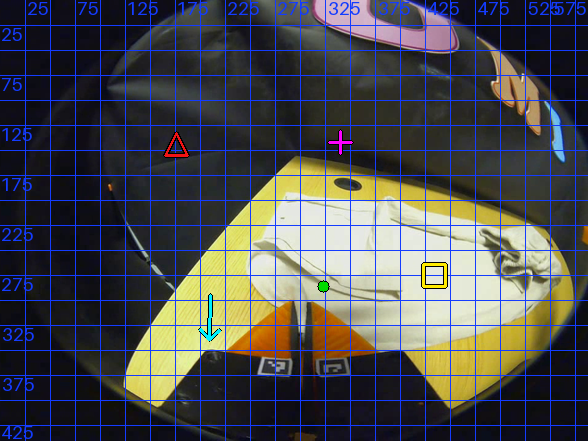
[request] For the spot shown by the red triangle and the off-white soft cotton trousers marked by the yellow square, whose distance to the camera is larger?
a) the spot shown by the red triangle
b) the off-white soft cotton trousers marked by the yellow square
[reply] a
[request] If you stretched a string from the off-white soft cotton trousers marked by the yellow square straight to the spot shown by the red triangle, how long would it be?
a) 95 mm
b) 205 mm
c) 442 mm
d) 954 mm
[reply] c
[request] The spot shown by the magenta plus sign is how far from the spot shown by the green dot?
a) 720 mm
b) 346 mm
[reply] b
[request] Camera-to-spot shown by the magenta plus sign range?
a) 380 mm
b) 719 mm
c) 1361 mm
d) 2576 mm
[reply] a
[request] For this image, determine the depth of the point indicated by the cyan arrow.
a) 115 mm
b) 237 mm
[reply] a
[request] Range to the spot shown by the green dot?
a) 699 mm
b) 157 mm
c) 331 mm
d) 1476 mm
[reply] b
